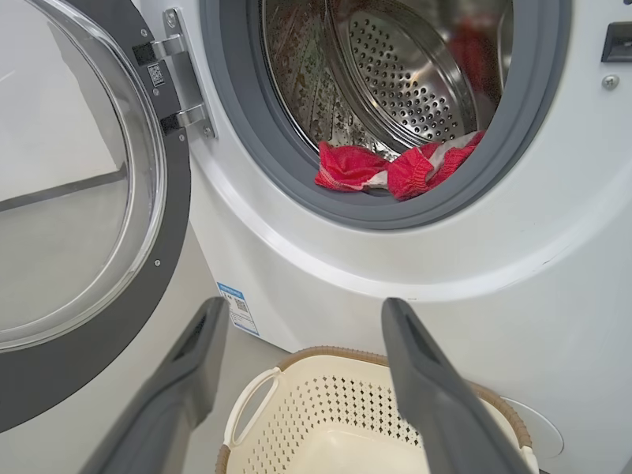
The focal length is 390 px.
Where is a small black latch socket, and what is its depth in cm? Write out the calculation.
Pixel: (627, 38)
Endpoints: (627, 22), (627, 62)
Apparent size = 62 - 22 = 40 px
Real size ≈ 2.2 cm
Distance from the camera = focal length * real size / apparent size = 390 * 2.2 / 40 = 21.5 cm
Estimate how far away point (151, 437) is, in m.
0.07
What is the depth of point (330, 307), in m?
0.52
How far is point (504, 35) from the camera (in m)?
0.53
